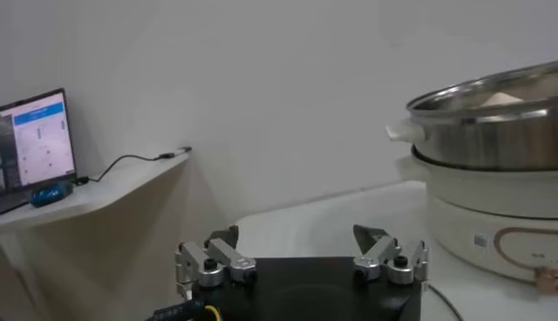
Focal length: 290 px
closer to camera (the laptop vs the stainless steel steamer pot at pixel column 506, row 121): the stainless steel steamer pot
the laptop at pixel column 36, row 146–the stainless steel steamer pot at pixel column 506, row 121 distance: 0.991 metres
